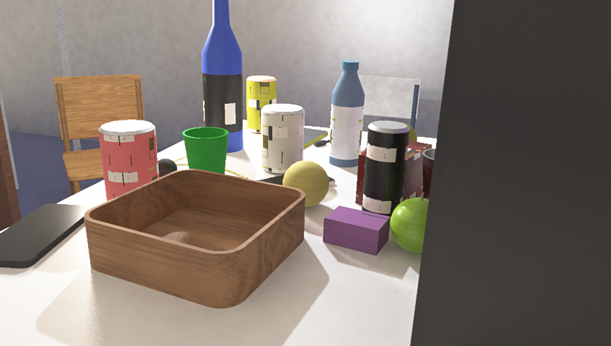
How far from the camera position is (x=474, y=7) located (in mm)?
286

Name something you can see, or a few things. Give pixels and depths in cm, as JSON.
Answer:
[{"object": "can", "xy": [385, 166], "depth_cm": 59.1}, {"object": "box", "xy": [357, 230], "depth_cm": 55.1}, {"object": "ball", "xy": [308, 181], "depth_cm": 64.1}, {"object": "phone", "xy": [39, 233], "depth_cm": 55.7}]

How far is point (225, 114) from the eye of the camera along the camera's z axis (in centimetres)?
88.9

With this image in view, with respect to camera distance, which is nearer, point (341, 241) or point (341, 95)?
point (341, 241)

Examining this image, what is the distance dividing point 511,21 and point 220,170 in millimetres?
504

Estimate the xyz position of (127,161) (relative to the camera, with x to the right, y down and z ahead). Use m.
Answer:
(-0.238, -0.016, 0.629)

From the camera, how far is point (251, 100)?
1034mm

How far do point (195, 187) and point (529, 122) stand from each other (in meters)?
0.462

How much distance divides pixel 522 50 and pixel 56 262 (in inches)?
19.52

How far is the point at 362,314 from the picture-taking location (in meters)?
0.443

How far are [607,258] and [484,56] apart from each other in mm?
148

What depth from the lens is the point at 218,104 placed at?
88.1 cm

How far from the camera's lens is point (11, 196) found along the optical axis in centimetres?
178.3

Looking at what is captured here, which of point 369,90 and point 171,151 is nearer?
point 171,151

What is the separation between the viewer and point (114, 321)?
1.386ft

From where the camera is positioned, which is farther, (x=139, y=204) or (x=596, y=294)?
(x=139, y=204)

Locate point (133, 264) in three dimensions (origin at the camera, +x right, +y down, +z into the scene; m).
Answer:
(-0.173, 0.092, 0.472)

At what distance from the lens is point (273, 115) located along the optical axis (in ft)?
2.523
